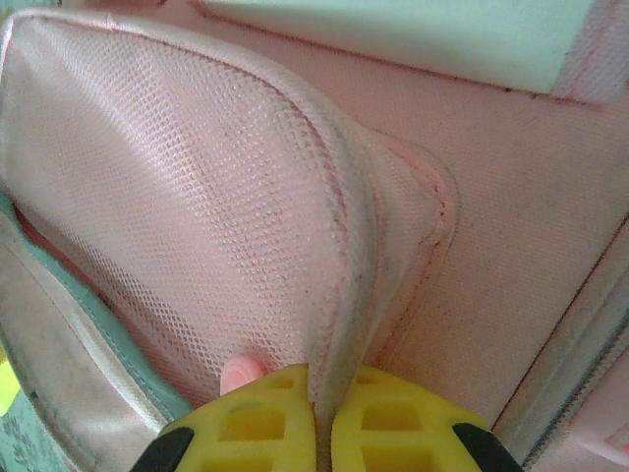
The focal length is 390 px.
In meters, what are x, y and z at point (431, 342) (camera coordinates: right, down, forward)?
(0.032, 0.030, 0.108)

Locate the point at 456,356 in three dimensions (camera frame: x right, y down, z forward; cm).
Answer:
(3.8, 3.3, 10.5)

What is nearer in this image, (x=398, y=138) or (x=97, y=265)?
(x=398, y=138)

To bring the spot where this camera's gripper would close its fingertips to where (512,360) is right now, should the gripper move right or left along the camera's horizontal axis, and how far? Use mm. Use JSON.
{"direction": "right", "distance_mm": 51}

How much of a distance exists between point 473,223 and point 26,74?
17.4 cm

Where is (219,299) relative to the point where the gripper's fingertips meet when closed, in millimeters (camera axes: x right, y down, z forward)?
(-28, -18, 10)

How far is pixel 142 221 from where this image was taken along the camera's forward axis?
0.118 metres

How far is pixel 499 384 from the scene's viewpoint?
0.336ft

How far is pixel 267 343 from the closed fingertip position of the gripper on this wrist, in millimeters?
16

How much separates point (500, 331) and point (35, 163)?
0.177 meters

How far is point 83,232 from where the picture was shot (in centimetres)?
13.8

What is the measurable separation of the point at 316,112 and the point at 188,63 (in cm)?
4.1

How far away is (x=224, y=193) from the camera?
0.319 ft

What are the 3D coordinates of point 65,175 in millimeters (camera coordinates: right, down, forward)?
(-93, -22, 141)

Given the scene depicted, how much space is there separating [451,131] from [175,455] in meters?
0.099

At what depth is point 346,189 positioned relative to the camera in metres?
0.078

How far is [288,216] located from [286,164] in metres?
0.012

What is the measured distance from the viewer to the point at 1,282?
0.160m

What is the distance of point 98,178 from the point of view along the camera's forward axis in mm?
129

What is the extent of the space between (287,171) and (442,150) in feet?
0.158

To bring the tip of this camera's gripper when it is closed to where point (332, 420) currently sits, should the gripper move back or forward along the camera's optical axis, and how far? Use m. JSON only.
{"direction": "back", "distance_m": 0.026}

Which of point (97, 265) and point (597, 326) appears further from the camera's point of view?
point (97, 265)

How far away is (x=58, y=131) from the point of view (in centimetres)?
14.0

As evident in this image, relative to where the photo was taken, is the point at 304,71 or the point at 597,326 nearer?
the point at 597,326

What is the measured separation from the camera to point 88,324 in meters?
0.132

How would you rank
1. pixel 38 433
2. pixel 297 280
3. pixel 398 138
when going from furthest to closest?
pixel 38 433, pixel 398 138, pixel 297 280

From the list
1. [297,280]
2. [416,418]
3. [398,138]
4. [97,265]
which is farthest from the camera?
[97,265]
